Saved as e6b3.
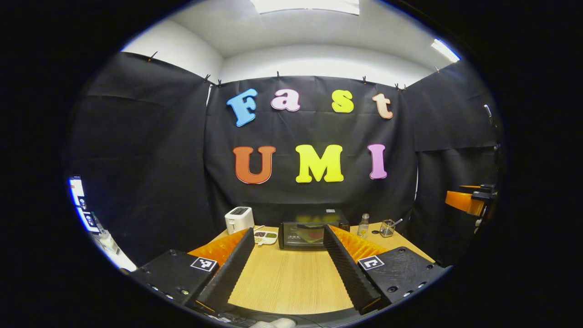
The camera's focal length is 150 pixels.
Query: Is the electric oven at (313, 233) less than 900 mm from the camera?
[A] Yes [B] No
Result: A
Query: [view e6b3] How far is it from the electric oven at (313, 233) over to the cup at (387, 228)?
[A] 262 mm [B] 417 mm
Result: B
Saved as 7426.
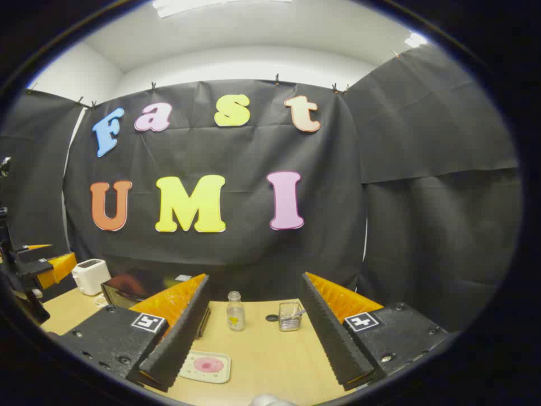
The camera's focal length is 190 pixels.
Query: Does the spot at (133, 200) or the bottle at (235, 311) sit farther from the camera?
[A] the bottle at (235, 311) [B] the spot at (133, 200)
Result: B
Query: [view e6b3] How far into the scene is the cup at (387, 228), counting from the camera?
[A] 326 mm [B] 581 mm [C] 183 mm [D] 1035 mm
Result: B
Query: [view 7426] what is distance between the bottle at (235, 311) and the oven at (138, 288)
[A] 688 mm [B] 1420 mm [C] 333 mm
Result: C
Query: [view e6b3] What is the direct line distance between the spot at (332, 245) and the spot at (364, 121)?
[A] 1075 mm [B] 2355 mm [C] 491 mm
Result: A
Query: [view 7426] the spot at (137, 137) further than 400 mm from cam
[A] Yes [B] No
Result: A
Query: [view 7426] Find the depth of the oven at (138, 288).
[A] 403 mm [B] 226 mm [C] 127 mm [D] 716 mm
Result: A
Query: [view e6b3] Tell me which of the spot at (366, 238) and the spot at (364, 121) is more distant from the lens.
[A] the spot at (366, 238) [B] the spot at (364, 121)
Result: B
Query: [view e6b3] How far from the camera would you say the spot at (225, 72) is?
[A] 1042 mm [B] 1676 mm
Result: A
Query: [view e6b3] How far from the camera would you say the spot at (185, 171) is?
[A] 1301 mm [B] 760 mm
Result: B
